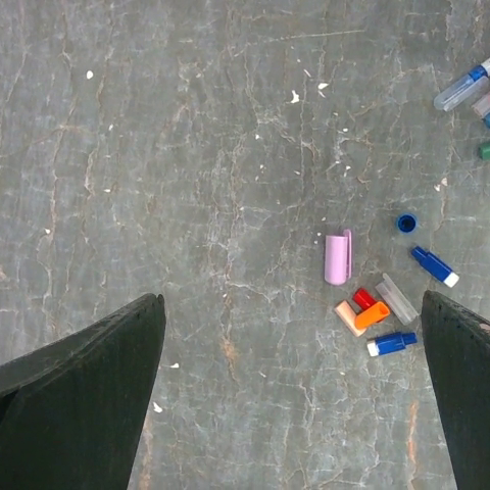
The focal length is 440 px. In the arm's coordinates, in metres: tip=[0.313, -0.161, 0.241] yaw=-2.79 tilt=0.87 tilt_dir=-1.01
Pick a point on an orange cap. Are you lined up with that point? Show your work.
Orange cap: pixel (375, 313)
Spot straight below the gripper: (362, 258)
Offset right in the picture: about 0.013 m
Offset up in the picture: about -0.043 m
Picture right, in the arm's axes = (cos(yaw), sin(yaw)) = (cos(-2.79), sin(-2.79)) = (-0.939, -0.344)
Picture up, in the arm's axes = (-sin(yaw), cos(yaw)) = (0.344, -0.939)
Move = offset right * picture right + offset up * picture up = 0.013 * (-0.939, -0.344) + (-0.043) * (0.344, -0.939) = (-0.027, 0.036) m
Target = tip + move = (0.313, -0.161) + (-0.027, 0.036) = (0.286, -0.125) m
Length of the move = sqrt((-0.027)^2 + 0.036^2) = 0.045 m
Lined up (within 0.02 m)? 0.045 >= 0.02, so no
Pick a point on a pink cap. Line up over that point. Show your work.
Pink cap: pixel (339, 247)
Spot straight below the gripper: (362, 258)
Offset right in the picture: about -0.016 m
Offset up in the picture: about 0.010 m
Picture right, in the arm's axes = (cos(yaw), sin(yaw)) = (cos(-2.79), sin(-2.79)) = (-0.939, -0.344)
Picture up, in the arm's axes = (-sin(yaw), cos(yaw)) = (0.344, -0.939)
Move = offset right * picture right + offset up * picture up = -0.016 * (-0.939, -0.344) + 0.010 * (0.344, -0.939) = (0.018, -0.004) m
Target = tip + move = (0.313, -0.161) + (0.018, -0.004) = (0.331, -0.165) m
Length of the move = sqrt(0.018^2 + (-0.004)^2) = 0.018 m
Lined up already (within 0.02 m)? 0.018 < 0.02, so yes
